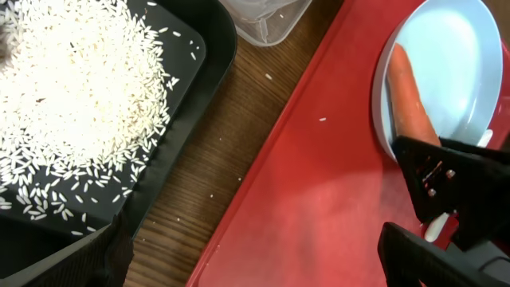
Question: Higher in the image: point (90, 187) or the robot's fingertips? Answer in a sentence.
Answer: Point (90, 187) is higher in the image.

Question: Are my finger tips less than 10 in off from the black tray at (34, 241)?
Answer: Yep.

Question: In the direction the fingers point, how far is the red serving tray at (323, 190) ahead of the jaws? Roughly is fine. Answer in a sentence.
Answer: In the gripper's forward direction, the gap from the tips to the red serving tray at (323, 190) measures 14 cm.

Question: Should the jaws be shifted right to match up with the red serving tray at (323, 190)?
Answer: Yep.

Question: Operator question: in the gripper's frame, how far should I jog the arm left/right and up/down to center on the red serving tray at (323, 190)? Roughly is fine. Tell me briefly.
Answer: You'd move 7 cm right and 8 cm down.

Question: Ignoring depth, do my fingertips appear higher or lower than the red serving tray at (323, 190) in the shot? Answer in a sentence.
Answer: The fingertips are lower in the shot.

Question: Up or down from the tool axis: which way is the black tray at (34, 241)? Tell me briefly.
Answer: You'd move down.

